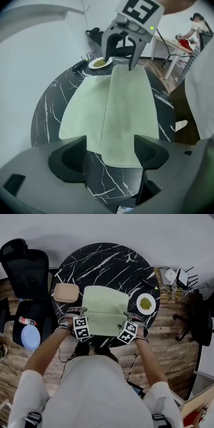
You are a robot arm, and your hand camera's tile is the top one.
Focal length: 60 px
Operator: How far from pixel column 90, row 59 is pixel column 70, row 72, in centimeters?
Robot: Around 19.6 centimeters.
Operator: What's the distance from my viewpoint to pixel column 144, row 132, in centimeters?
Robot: Around 14.9 centimeters.
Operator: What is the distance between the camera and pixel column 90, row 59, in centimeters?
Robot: Around 43.7 centimeters.
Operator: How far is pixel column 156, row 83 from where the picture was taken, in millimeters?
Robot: Around 211 millimeters.
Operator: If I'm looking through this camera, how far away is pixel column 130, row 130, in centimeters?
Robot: Around 16.0 centimeters.
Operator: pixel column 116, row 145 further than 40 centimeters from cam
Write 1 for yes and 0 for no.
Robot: 0
